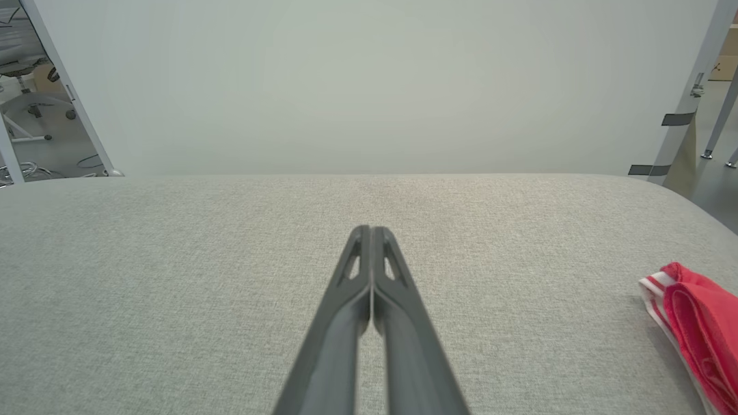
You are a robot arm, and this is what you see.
The spot at pixel (212, 260) lies at roughly 309 mm from the camera.
The distance between the lens and the garment at (723, 356) is 174 mm.
Of the spot at pixel (98, 181) and the spot at pixel (582, 409), the camera is farther from the spot at pixel (98, 181).
The spot at pixel (342, 96) has a depth from the camera of 623 mm.
